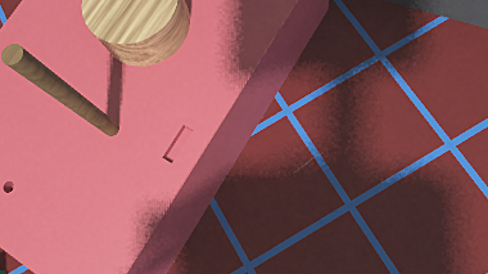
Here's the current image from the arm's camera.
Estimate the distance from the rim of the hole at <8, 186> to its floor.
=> around 0.005 meters
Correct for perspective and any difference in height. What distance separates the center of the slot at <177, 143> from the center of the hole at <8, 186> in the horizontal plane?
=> around 0.067 meters
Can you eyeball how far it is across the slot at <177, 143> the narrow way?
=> around 0.004 meters
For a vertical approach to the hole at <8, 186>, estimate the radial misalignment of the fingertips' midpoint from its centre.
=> around 0.098 meters
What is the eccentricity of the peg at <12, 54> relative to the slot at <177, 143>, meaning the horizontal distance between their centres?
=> around 0.027 meters
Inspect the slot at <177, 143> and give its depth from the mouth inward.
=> around 0.003 meters
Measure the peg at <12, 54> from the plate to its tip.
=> around 0.064 meters
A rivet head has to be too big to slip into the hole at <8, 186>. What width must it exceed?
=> around 0.004 meters
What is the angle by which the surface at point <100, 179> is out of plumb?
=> around 90°
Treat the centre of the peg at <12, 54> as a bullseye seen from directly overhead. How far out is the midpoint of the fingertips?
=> around 0.081 meters
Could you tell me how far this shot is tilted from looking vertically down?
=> around 17°
